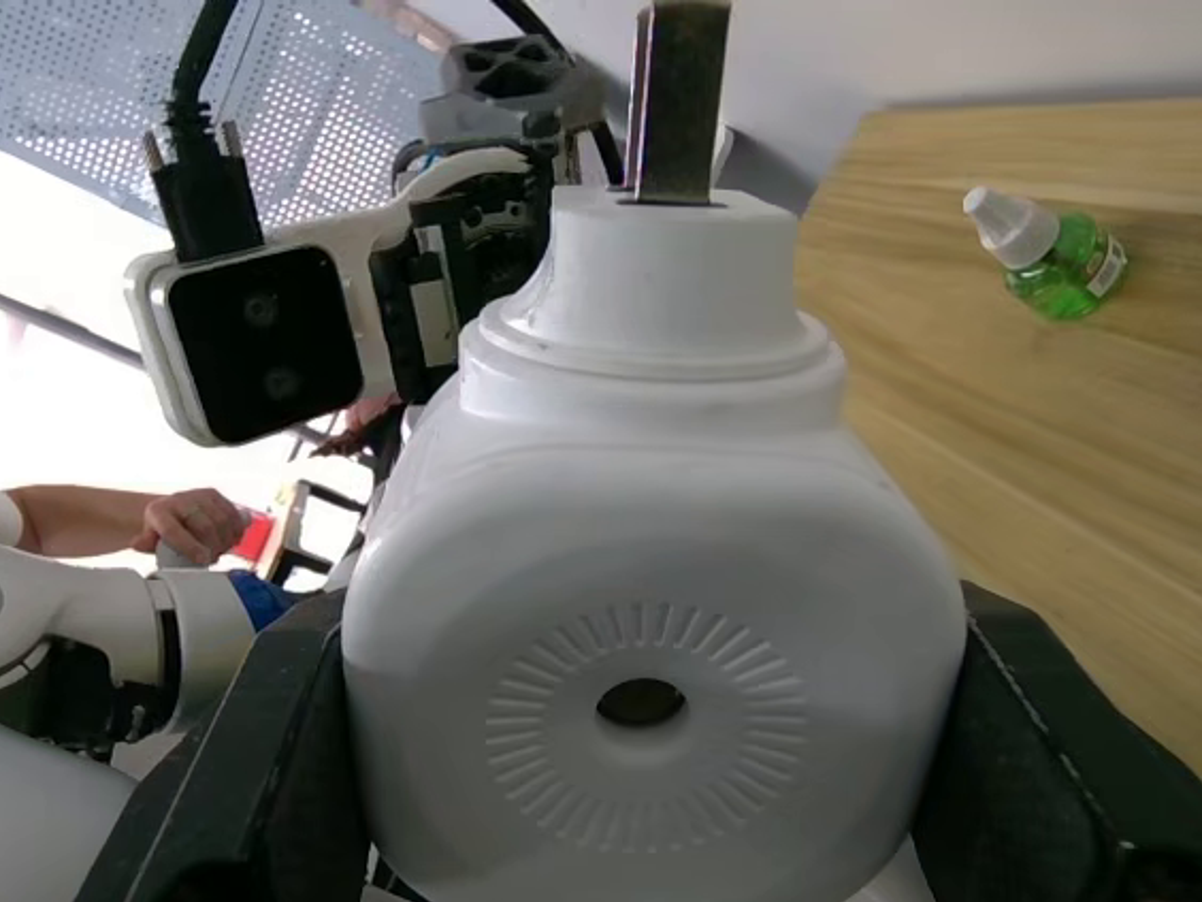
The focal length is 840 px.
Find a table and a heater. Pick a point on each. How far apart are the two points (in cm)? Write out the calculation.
Table: pixel (1066, 470), depth ≈ 37.6 cm
Heater: pixel (646, 681), depth ≈ 7.8 cm
Gap in the image plane ≈ 22.6 cm
Depth gap = 37.6 - 7.8 = 29.8 cm
Total distance = sqrt(gap in the image plane^2 + depth gap^2) = sqrt(22.6^2 + 29.8^2) = 37.4 cm
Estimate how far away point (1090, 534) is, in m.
0.352
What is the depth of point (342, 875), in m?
0.077
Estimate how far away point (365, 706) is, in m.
0.075
